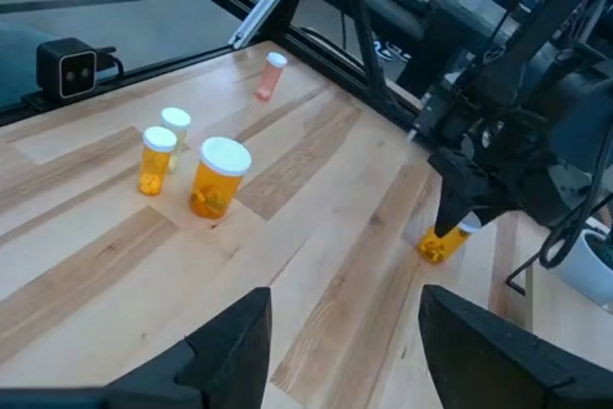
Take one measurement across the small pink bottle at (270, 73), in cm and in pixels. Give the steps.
Actual span: about 6.6 cm
Opposite edges: (258, 99), (279, 54)
Span in pixels = sqrt((279 - 258)^2 + (99 - 54)^2) = 50 px
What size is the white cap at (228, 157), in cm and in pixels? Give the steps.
Actual span: about 4.5 cm
Opposite edges: (202, 144), (248, 167)
Span in pixels = sqrt((248 - 202)^2 + (167 - 144)^2) = 51 px
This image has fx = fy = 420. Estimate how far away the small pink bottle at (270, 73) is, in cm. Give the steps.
Distance from the camera = focal length * actual span / span in pixels = 420 * 6.6 / 50 = 55.4 cm
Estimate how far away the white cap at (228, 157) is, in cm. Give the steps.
Distance from the camera = focal length * actual span / span in pixels = 420 * 4.5 / 51 = 37.1 cm
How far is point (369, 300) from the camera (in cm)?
42.0
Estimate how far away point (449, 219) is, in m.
0.45
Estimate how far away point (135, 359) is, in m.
0.28
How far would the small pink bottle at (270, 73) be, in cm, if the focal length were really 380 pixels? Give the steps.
Distance from the camera = focal length * actual span / span in pixels = 380 * 6.6 / 50 = 50.2 cm
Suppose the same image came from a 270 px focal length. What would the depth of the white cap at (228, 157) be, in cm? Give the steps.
Distance from the camera = focal length * actual span / span in pixels = 270 * 4.5 / 51 = 23.8 cm
